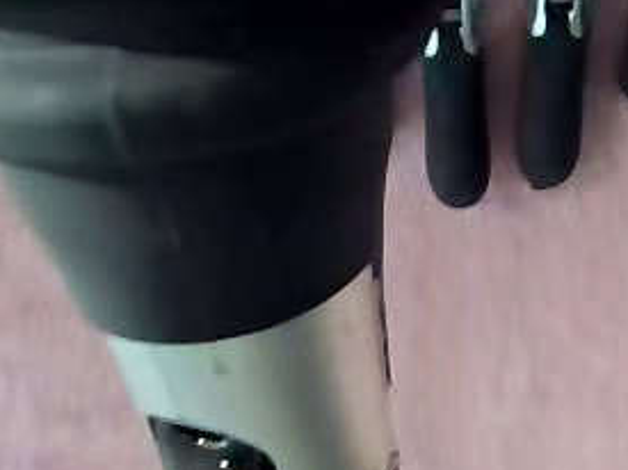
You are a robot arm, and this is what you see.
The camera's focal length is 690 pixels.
**Can you tell how far the spot at 39,398 is from the camera? Answer in inches. Just the number.**
8.1

**How far is the spot at 211,468 from me, looking through this camera? Answer in inches. Just the number.**
3.0

**Is it the spot at 581,176 or the spot at 183,361 that's closer to the camera?**
spot at 183,361

**Need to know the nearer one: the spot at 65,420 or the spot at 510,290.**
spot at 510,290

**Give the depth of the spot at 615,439 relative to the camera. Answer in inches. Just the number.**
6.7

